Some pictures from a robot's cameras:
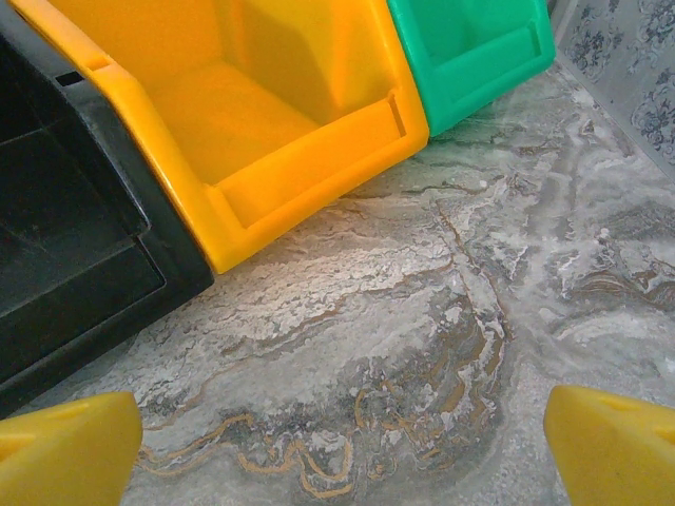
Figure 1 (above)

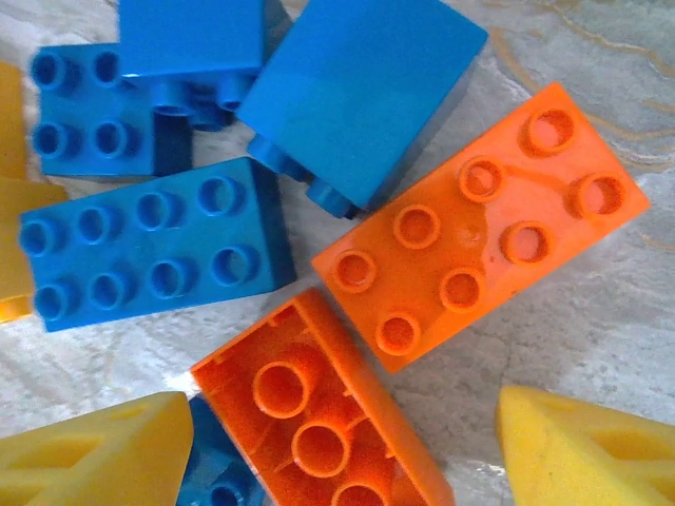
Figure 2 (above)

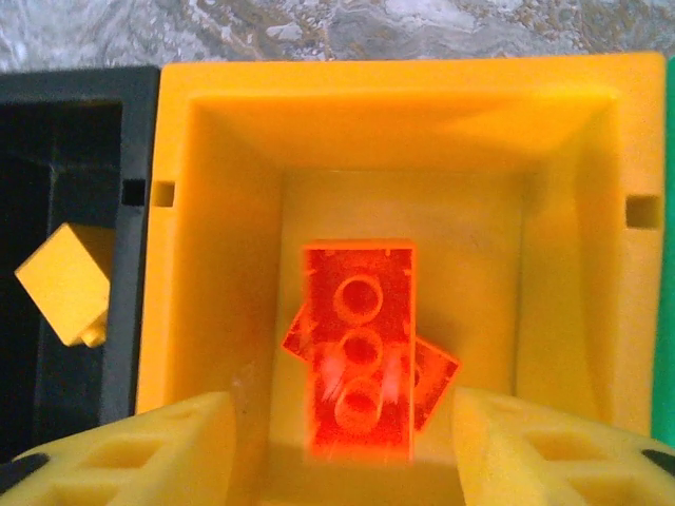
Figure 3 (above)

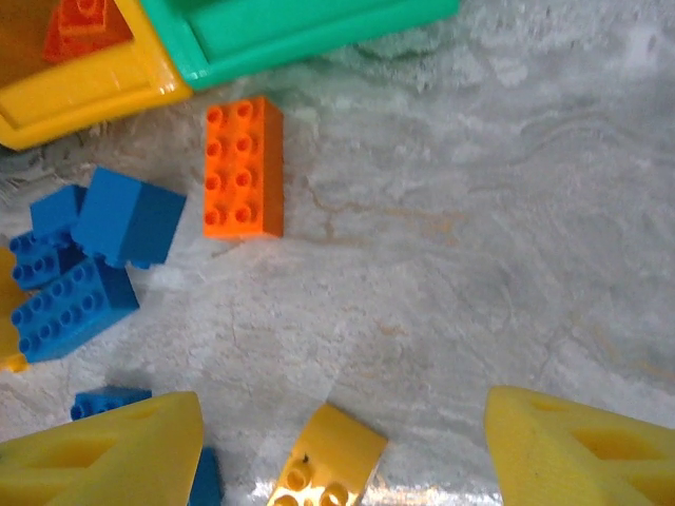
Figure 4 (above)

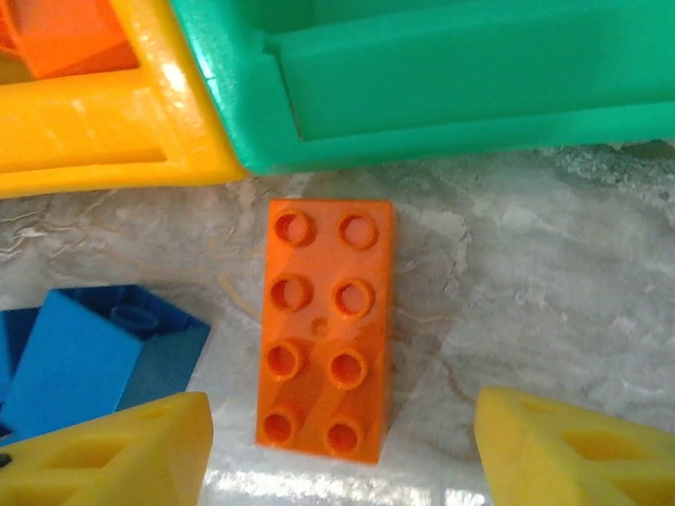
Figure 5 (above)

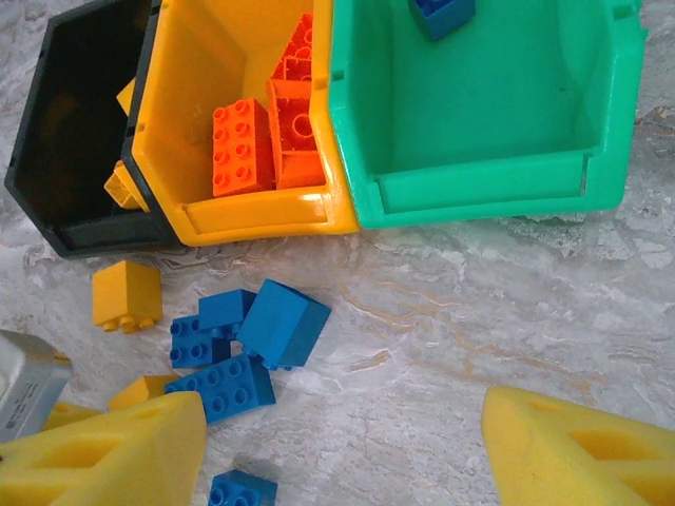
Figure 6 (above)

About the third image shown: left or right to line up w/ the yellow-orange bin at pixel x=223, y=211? Left, judging by the image.
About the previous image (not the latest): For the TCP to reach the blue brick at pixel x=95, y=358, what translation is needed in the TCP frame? Shift 6.1 cm left, 0.5 cm up and 1.1 cm forward.
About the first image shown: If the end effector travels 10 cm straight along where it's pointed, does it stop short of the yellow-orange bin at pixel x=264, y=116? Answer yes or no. Yes
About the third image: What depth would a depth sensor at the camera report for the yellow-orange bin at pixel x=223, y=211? Somewhere near 12.5 cm.
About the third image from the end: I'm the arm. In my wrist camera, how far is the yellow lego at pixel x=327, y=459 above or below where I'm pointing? Target offset 6.9 cm down.
